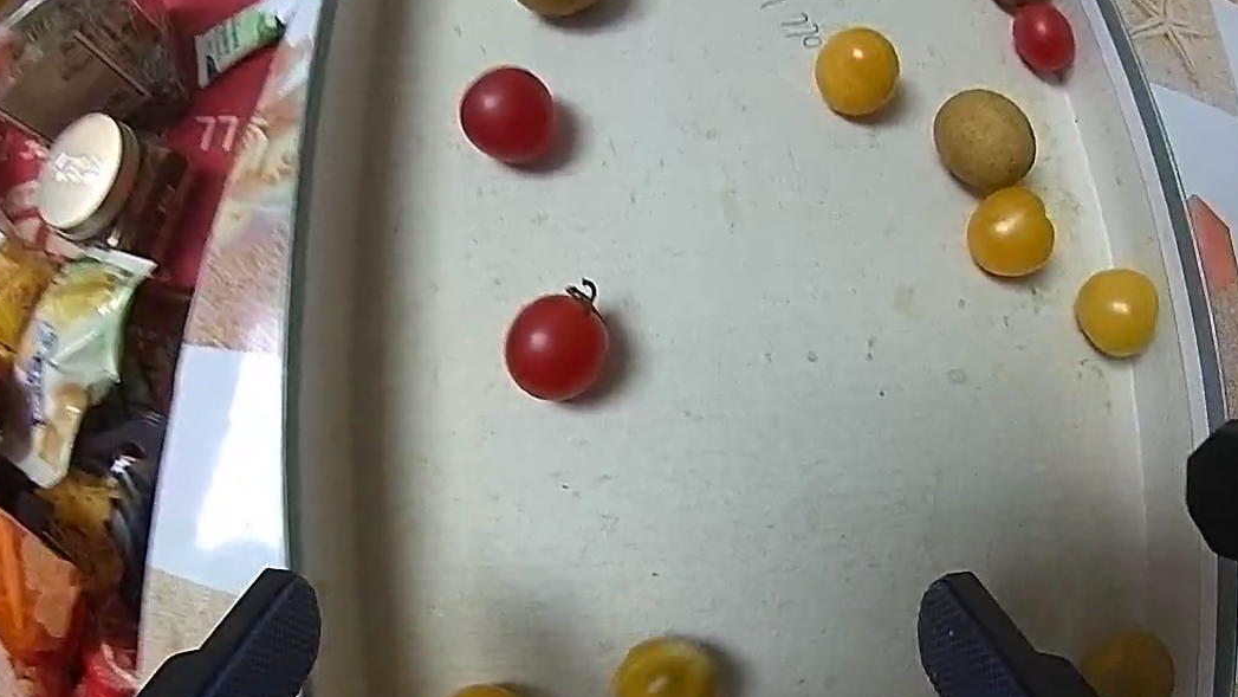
Operator: If a vertical line is drawn on the image halfway between the yellow cherry tomato @ (1008, 233) and the red cherry tomato @ (561, 340), is the yellow cherry tomato @ (1008, 233) to its right or left?
Robot: Right.
Operator: Compared with the red cherry tomato @ (561, 340), which side edge of the frame is the yellow cherry tomato @ (1008, 233) closer to, right or left?
Robot: Right.
